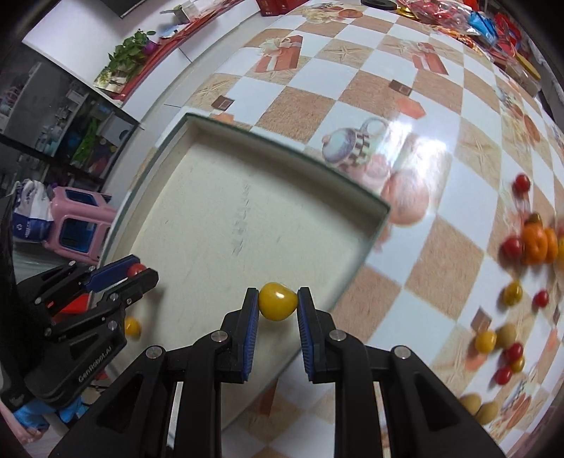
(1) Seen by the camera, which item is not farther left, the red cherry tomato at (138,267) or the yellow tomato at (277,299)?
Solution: The yellow tomato.
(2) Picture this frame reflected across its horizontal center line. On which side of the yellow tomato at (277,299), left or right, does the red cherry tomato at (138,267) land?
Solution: Left.
